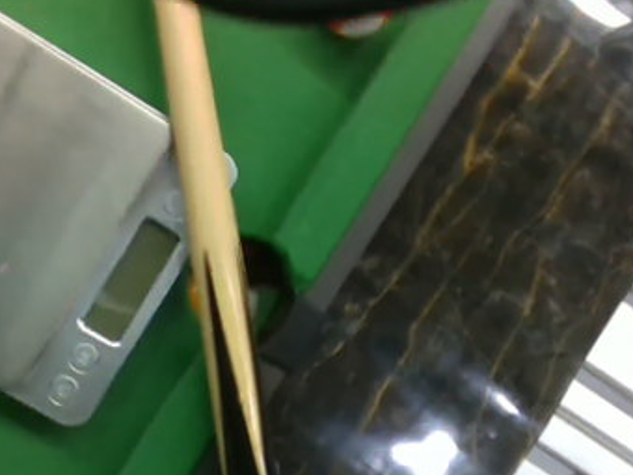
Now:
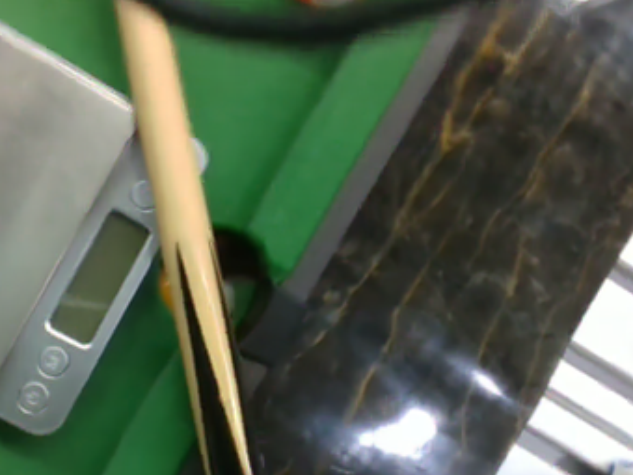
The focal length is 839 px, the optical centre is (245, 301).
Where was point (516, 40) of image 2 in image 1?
[539, 67]
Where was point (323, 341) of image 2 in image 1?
[341, 351]
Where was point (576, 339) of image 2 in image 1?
[589, 360]
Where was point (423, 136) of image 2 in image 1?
[447, 158]
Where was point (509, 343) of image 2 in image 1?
[523, 361]
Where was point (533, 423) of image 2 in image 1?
[544, 440]
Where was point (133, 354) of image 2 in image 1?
[158, 354]
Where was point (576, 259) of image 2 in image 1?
[592, 282]
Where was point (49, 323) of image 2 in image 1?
[81, 321]
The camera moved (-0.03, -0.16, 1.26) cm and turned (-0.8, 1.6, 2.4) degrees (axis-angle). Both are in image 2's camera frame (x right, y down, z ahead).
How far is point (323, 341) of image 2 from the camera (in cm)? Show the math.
Same point in image 1: (341, 351)
Lens distortion: small
Without the rotation = (341, 351) rotated by (0.8, -1.6, -2.4) degrees = (319, 336)
Shift in y = 336 - 341 = -5 px, too small to triangulate
Depth by eye: about 33.6 cm
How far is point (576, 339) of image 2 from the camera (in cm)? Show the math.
Same point in image 1: (589, 360)
Lens distortion: small
Without the rotation = (589, 360) rotated by (0.8, -1.6, -2.4) degrees = (564, 334)
Shift in x = 564 - 576 = -12 px
Pixels from centre = 564 - 245 = 319 px
Depth = (focal length * move right - pixels from centre * move ahead) / shift = (839 * (-0.03) - 319 * 1.26) / (-12) = (-25.17 - 401.94) / (-12) = -427.11 / (-12) = 35.6 cm
